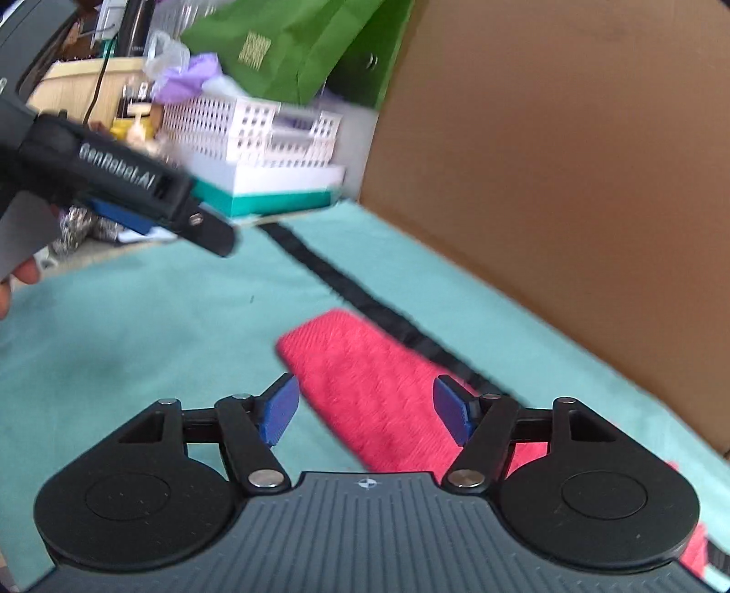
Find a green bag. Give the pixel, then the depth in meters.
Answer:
(284, 46), 0.334 meters

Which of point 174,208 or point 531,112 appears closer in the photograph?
point 174,208

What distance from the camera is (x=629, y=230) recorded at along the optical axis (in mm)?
279

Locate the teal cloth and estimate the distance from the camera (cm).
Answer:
(150, 327), 20.1 cm

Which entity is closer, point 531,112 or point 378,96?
point 531,112

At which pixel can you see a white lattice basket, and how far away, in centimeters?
[246, 132], 38.6 centimeters

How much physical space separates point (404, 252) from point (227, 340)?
25.0cm

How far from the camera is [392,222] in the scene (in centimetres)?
48.1

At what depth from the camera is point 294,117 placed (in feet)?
1.40

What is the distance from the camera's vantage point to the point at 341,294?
299mm

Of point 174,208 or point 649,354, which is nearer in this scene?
point 174,208

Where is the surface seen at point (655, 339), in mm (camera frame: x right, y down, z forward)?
(323, 42, 283)

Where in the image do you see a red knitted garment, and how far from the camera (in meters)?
[378, 388], 0.218 meters

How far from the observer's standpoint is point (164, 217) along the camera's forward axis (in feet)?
0.39

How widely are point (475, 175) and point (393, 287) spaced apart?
18.1 centimetres

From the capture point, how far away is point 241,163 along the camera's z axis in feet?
1.30

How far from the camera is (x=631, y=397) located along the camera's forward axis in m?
0.28

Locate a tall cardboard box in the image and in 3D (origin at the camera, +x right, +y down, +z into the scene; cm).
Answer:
[570,160], at (21.8, -15.3, 30.0)

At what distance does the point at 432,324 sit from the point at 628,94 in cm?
32.9

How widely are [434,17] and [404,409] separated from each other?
18.66 inches

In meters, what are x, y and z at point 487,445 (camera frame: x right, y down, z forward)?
(0.026, 0.032, 0.068)

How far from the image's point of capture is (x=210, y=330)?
8.62 inches
